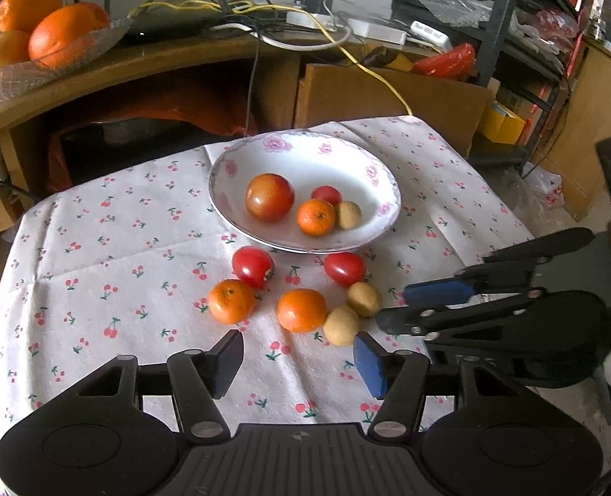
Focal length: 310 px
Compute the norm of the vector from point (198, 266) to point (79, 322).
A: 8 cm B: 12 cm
B
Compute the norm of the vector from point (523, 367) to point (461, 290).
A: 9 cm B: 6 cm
A
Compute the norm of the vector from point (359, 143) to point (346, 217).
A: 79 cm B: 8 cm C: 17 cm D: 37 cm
C
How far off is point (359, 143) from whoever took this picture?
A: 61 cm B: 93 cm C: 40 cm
C
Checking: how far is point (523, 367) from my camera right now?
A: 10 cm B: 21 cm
A
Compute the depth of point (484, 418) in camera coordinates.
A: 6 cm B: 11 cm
A
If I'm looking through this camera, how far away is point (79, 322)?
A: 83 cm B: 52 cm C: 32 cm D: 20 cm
D
